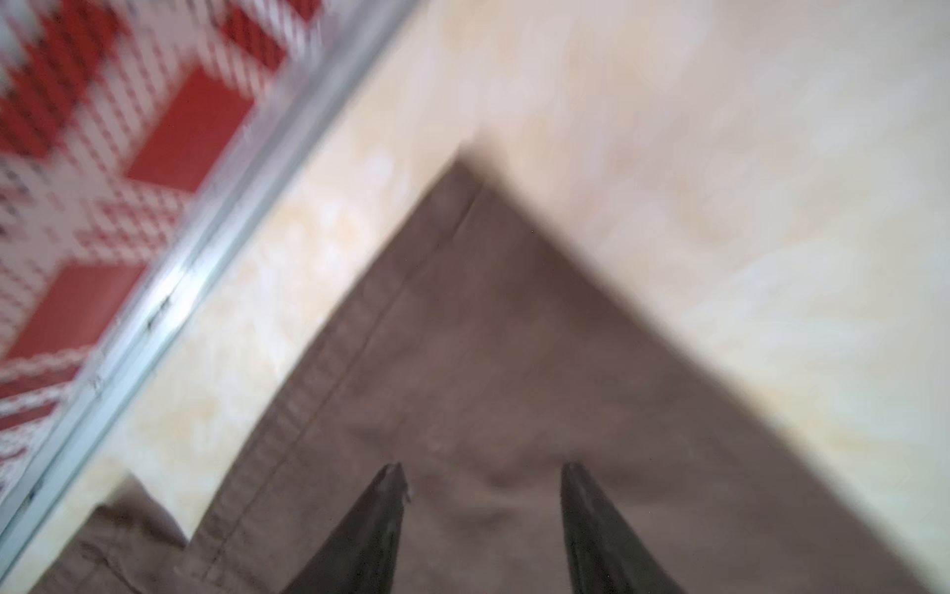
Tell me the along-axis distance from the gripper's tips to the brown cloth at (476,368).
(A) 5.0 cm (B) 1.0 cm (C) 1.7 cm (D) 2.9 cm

(A) 5.0 cm

